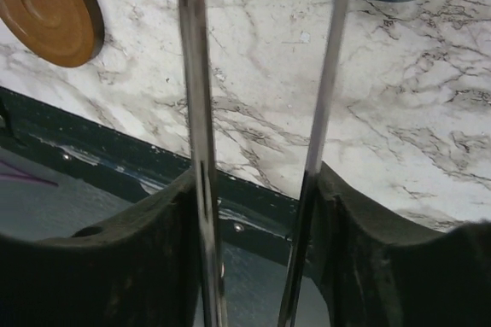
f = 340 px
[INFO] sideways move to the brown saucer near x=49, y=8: 18 centimetres to the left.
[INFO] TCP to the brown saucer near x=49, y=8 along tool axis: 17 centimetres.
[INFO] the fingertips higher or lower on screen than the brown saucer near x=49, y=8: Lower.
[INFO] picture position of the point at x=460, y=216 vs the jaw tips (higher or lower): Lower.
